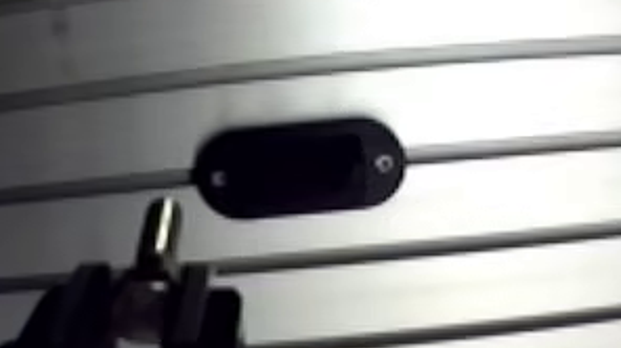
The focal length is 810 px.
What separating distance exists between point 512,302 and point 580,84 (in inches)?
4.83

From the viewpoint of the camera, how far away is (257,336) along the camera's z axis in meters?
0.426

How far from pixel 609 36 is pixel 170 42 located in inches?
8.91

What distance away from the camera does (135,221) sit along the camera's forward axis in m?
0.414

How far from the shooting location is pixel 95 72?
394 millimetres

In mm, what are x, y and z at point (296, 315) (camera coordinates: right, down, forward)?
(-7, 75, 424)

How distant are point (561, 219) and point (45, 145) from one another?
0.274 metres

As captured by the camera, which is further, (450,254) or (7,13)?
(450,254)

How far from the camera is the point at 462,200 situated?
413mm

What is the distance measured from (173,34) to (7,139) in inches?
4.10

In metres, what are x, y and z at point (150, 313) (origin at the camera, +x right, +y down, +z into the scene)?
(-0.034, 0.030, 0.168)

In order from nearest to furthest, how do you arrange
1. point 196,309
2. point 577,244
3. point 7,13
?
1. point 196,309
2. point 7,13
3. point 577,244

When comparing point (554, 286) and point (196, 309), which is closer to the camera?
point (196, 309)

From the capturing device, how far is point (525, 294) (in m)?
0.424

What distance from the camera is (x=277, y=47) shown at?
393mm

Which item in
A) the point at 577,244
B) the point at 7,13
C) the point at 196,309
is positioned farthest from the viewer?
the point at 577,244

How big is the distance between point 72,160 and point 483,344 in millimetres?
242

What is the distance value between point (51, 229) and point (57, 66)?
87 millimetres

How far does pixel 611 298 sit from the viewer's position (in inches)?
16.77

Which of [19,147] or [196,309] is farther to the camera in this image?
[19,147]

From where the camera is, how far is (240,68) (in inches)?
15.80

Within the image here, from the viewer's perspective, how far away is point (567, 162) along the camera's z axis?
40.9 cm

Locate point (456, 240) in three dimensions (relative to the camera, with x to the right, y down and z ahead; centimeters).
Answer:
(7.7, 3.5, 42.2)
